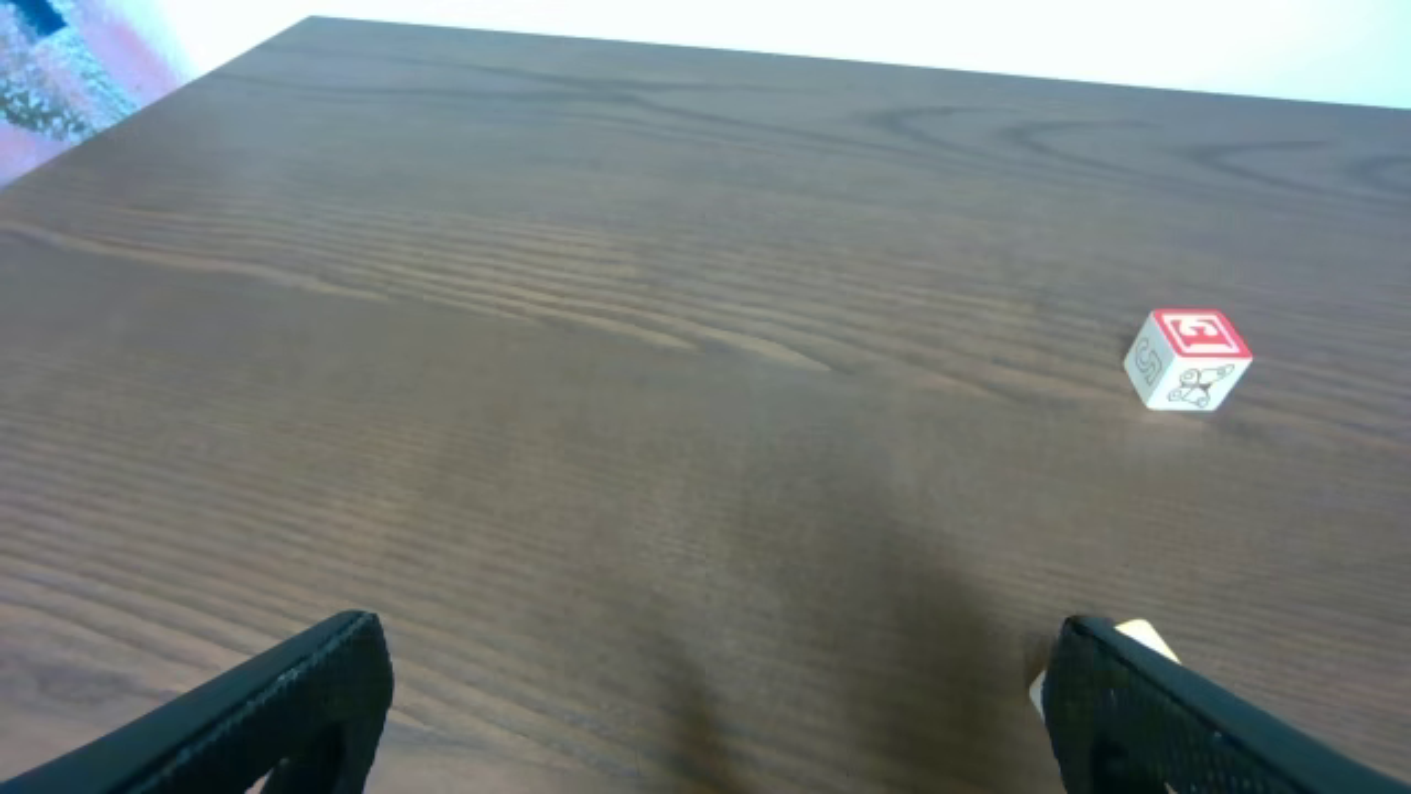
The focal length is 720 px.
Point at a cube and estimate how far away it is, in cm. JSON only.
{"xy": [1187, 356], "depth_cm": 28.2}
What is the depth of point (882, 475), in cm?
28.0
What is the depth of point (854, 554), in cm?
25.5
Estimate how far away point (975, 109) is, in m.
0.497
